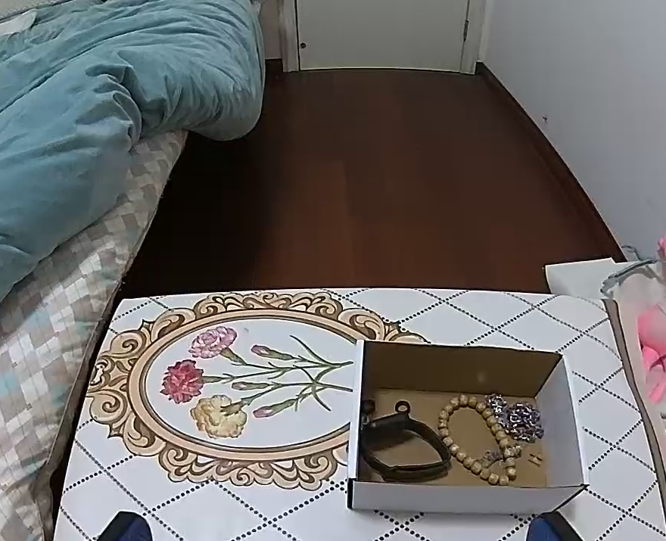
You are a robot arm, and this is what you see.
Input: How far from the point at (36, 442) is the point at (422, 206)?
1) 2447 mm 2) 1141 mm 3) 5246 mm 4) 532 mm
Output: 2)
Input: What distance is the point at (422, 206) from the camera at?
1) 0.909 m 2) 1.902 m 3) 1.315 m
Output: 3)
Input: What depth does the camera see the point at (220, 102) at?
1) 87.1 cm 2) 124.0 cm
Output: 1)
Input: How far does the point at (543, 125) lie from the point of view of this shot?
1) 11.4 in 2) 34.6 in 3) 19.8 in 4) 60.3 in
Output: 4)
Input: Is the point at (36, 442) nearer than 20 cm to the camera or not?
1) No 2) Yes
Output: 1)
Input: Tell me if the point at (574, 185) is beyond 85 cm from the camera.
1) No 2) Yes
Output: 2)
